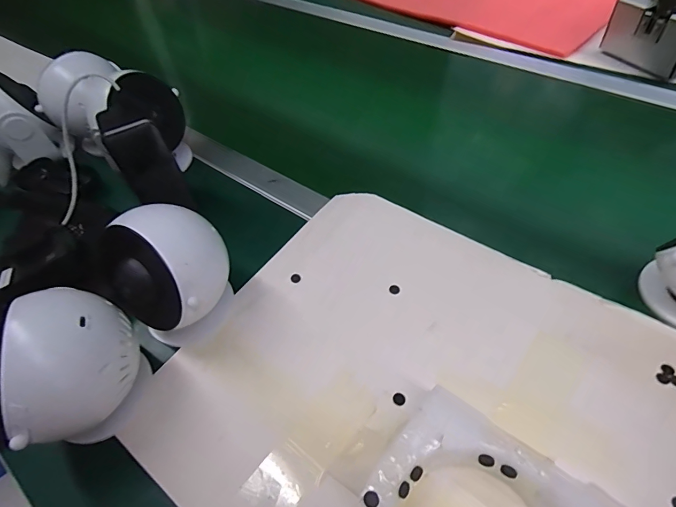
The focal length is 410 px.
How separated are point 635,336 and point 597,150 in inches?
33.00

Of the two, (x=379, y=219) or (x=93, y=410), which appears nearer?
(x=93, y=410)

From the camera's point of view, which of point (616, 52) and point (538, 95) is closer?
point (616, 52)

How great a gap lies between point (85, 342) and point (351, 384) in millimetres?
206

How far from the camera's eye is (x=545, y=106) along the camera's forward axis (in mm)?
1064

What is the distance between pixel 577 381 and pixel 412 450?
0.504 feet

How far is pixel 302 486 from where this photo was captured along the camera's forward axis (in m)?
0.302

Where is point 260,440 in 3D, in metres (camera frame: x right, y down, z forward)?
(-0.062, 0.150, 0.325)

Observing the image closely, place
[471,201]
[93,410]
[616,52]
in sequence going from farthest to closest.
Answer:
[471,201], [616,52], [93,410]

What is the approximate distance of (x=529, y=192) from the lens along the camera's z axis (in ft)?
3.791

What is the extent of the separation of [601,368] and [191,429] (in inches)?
13.33

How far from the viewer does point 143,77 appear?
47.4 cm

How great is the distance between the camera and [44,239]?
1.417 feet

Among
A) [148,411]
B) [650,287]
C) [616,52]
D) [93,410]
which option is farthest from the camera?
[616,52]

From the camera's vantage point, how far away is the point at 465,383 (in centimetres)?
34.3

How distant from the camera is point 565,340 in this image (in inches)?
13.87

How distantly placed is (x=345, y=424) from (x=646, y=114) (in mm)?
1012

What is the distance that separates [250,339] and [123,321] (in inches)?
4.35

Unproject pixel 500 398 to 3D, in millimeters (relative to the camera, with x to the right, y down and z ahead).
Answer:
(132, 118, 330)

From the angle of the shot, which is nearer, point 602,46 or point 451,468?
point 451,468

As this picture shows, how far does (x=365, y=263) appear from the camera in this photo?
0.426 metres

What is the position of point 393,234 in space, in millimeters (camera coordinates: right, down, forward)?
(60, -20, 437)

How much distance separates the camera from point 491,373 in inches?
13.61
